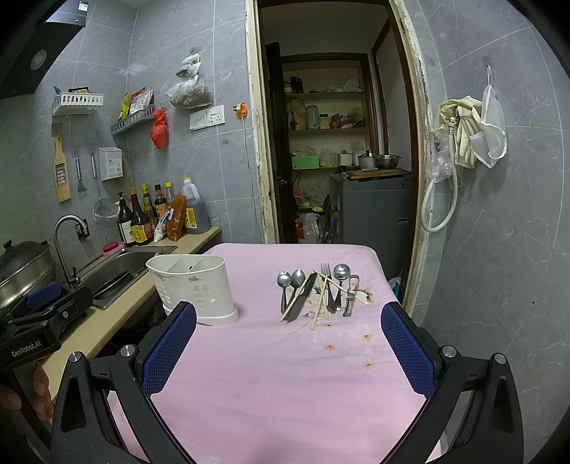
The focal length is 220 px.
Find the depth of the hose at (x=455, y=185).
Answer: I'd estimate 64.4 centimeters.
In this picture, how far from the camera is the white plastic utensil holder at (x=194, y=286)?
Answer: Around 36.6 centimeters.
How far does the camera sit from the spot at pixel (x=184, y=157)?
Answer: Somewhere near 89.0 centimeters.
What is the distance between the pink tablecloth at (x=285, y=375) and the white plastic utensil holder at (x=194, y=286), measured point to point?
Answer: roughly 21.9 centimeters
